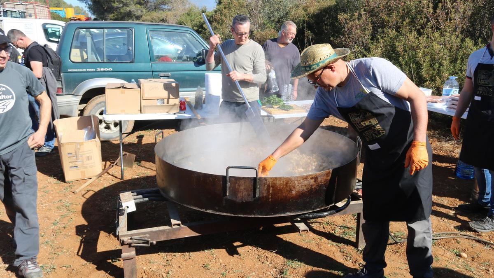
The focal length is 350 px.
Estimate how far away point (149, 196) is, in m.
3.084
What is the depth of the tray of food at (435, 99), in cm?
501.6
